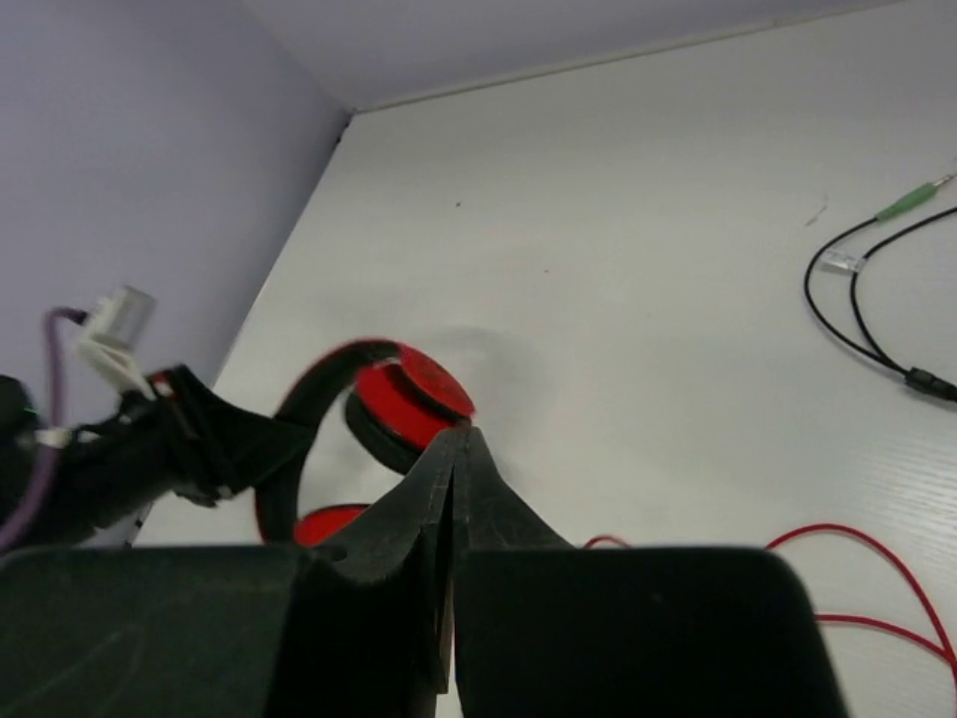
To bring the tool in line with the headphones at [395, 412], nudge it left.
The forward distance from the fingertips along the tool axis to the headphones at [395, 412] is 130 mm.
